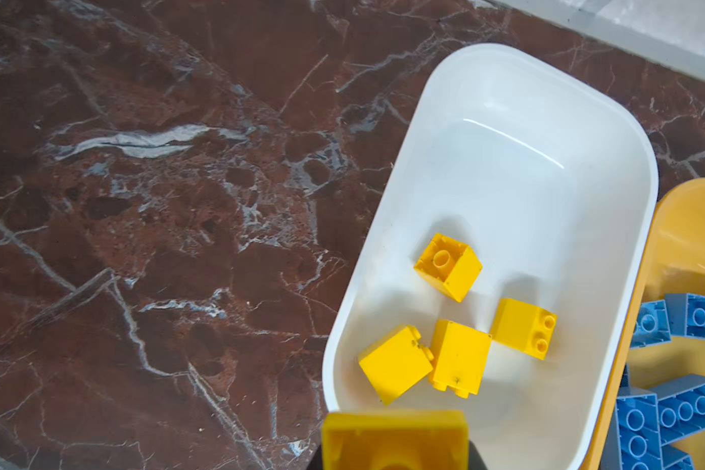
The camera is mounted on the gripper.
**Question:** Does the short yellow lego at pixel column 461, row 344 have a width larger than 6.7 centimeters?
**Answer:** No

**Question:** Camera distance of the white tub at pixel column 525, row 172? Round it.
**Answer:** 27 centimeters

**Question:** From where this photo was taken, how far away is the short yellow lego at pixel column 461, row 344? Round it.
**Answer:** 23 centimeters

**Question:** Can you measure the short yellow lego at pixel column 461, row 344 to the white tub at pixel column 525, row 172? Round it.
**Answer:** 14 centimeters

